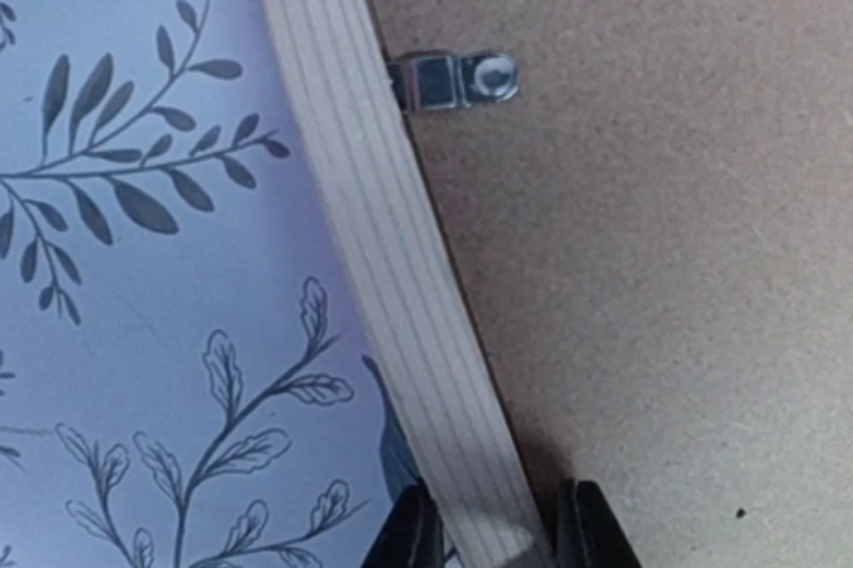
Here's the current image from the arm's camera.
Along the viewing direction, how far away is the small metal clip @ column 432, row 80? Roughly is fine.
Approximately 10 cm

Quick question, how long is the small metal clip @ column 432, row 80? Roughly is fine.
Approximately 2 cm

